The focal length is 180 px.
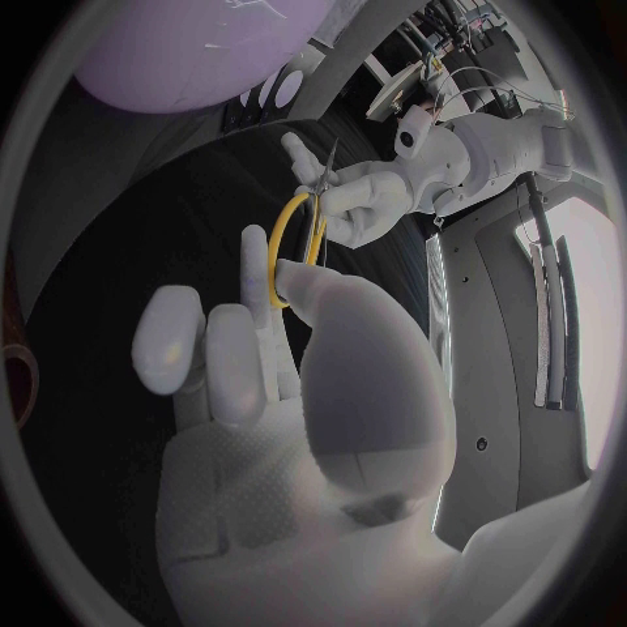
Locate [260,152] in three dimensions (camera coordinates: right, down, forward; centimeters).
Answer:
(-24.5, -64.5, 72.2)

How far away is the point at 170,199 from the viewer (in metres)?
0.450

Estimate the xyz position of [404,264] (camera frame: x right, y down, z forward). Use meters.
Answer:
(0.856, -0.349, 1.430)

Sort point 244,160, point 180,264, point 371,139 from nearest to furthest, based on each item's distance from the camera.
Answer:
1. point 180,264
2. point 244,160
3. point 371,139

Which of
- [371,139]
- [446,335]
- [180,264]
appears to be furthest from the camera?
[371,139]

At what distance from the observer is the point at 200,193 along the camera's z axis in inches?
20.52

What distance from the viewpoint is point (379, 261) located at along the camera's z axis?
1.146 metres

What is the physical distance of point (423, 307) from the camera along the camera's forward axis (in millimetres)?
1555

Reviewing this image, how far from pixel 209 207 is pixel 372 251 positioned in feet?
3.232

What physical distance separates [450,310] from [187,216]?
2087 millimetres

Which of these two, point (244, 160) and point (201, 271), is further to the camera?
point (244, 160)

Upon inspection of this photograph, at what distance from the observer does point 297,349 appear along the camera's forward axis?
62.5 centimetres

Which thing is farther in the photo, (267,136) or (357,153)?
(357,153)

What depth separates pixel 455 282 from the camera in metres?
1.546

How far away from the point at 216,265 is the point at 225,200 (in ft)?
0.750

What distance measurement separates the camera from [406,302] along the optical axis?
131.1 cm

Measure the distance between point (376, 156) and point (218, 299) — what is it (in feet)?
7.669

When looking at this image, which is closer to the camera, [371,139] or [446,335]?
[446,335]

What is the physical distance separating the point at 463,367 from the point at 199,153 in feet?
6.622

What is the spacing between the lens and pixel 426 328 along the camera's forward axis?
1.495 meters

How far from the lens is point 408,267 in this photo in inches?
58.36

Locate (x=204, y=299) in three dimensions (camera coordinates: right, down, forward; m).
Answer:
(-0.320, -0.032, 0.479)

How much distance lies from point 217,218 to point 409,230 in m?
1.999
